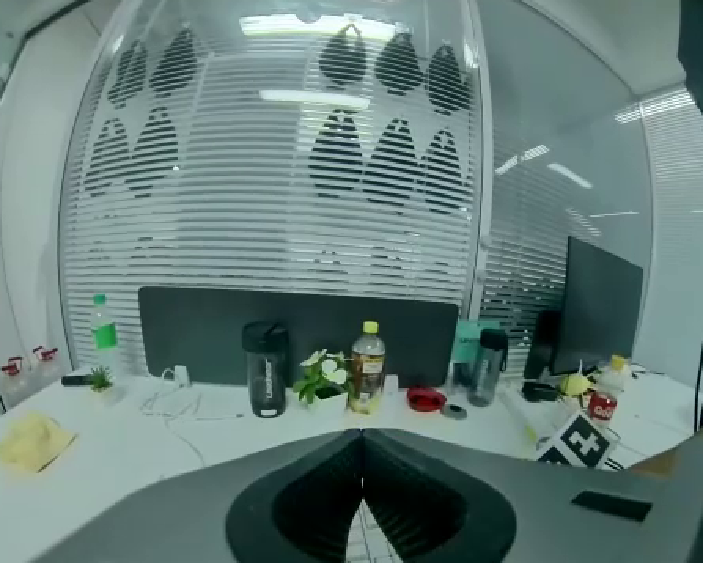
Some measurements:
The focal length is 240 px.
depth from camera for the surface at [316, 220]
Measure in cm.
61.1
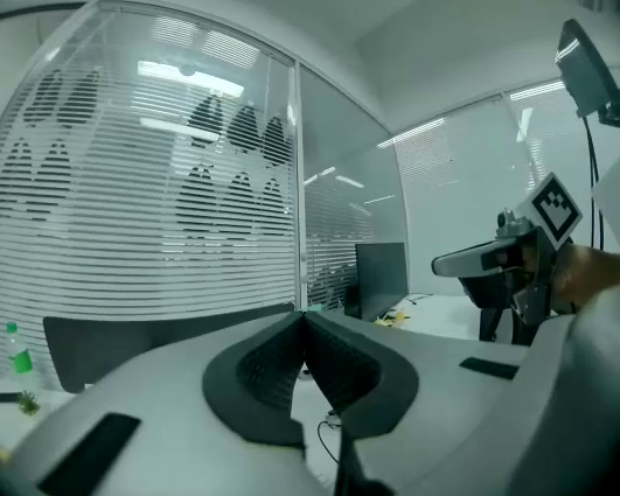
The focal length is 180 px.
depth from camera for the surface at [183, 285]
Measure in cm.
49.5
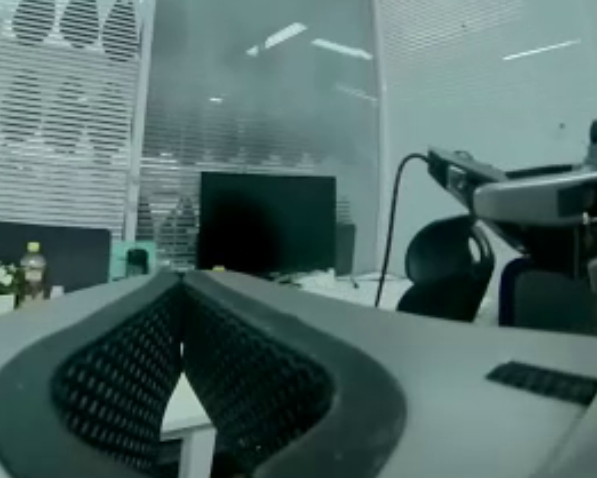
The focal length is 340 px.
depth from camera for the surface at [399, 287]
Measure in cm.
176.3
